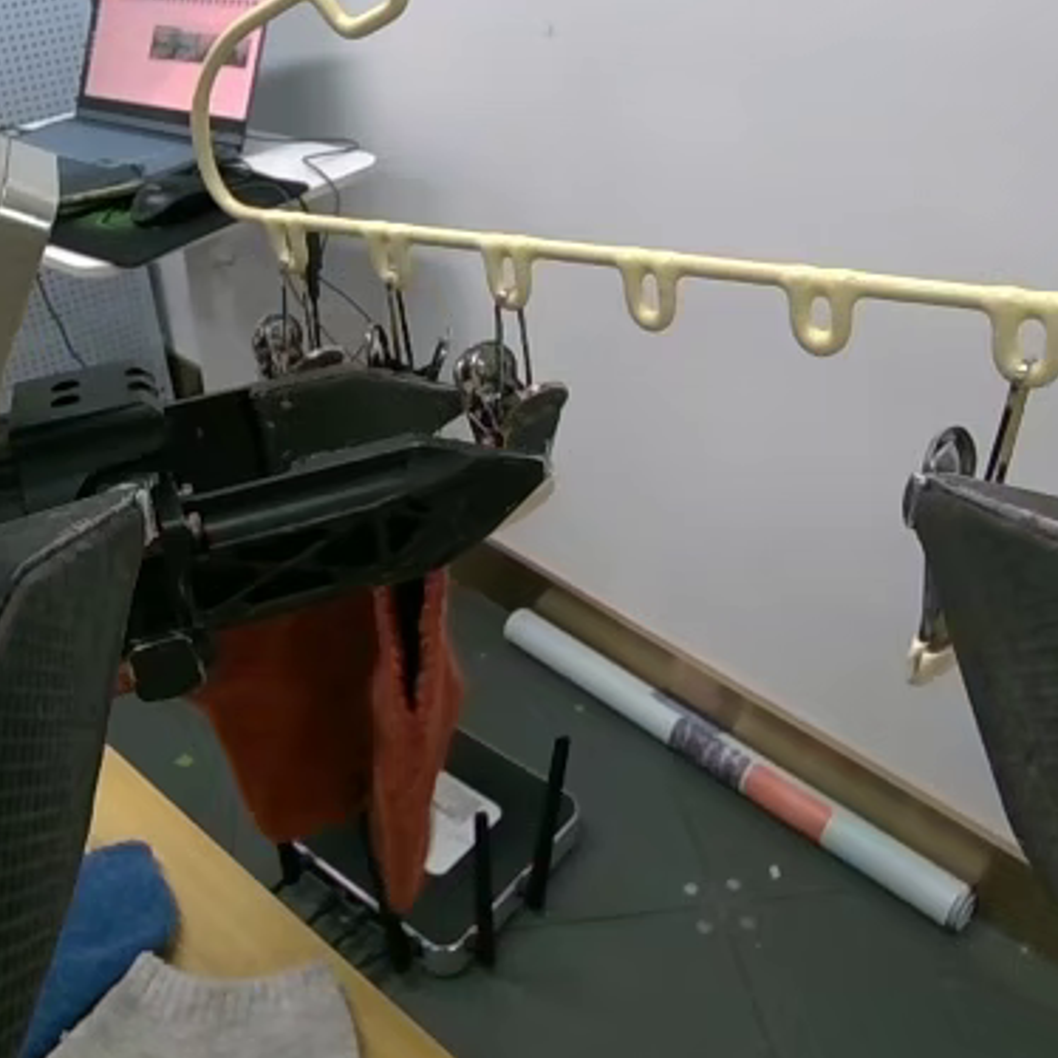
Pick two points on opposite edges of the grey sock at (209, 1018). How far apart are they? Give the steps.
True span ~ 8.8 cm
Edge pixels: (86, 1018), (349, 1018)
Span in pixels = 349 - 86 = 263 px
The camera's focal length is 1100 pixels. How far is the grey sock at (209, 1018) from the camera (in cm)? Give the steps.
Depth = focal length * true span / span in pixels = 1100 * 8.8 / 263 = 36.8 cm
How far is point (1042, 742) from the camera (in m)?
0.08
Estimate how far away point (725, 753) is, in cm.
118.6
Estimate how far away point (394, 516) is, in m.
0.18
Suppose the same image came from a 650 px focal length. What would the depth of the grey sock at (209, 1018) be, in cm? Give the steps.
Depth = focal length * true span / span in pixels = 650 * 8.8 / 263 = 21.7 cm
